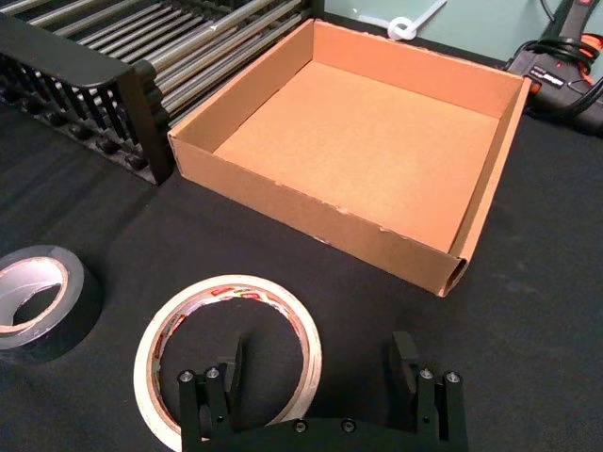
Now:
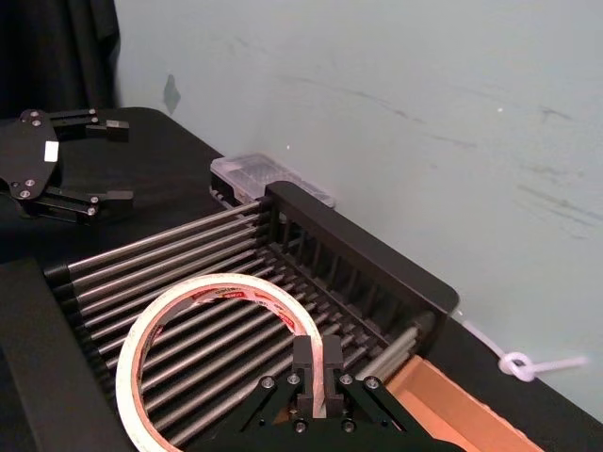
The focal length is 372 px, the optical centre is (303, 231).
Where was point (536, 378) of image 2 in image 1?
[416, 35]
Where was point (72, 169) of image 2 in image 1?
out of view
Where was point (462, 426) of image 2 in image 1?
[354, 65]
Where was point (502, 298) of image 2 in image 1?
out of view
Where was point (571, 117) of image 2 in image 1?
out of view
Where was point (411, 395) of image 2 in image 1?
[315, 62]
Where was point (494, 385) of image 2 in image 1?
hidden
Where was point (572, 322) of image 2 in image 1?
out of view
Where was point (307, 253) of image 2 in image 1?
out of view
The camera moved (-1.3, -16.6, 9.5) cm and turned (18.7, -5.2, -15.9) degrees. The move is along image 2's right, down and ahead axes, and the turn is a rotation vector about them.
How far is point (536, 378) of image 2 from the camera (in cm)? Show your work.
Match in image 1: (416, 35)
Lens distortion: small
Without the rotation = (416, 35) rotated by (-18.7, 5.2, 15.9) degrees = (472, 205)
Shift in y = 205 - 378 = -173 px
Pixels from centre = 205 - 231 = -26 px
Depth = (focal length × move down - pixels from centre × move ahead) / shift = (372 × (-16.6) - (-26) × 9.5) / (-173) = (-6175.2 - (-247)) / (-173) = -5928.2 / (-173) = 34.3 cm
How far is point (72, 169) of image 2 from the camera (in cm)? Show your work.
Match in image 1: out of view, so can't triangulate
Depth ≈ 52.7 cm
